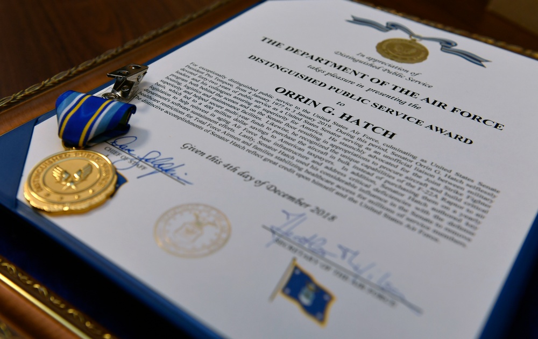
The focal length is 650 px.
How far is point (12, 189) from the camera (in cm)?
26.1
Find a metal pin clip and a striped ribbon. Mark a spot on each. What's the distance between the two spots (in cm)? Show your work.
Metal pin clip: pixel (126, 82), depth: about 31.1 cm
Striped ribbon: pixel (90, 118), depth: about 27.9 cm
Offset in the image plane: about 2.2 cm
Depth offset = 31.1 - 27.9 = 3.2 cm
Total distance = sqrt(offset in the image plane^2 + depth offset^2) = sqrt(2.2^2 + 3.2^2) = 3.9 cm
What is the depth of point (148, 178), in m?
0.270
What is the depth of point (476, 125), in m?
0.310
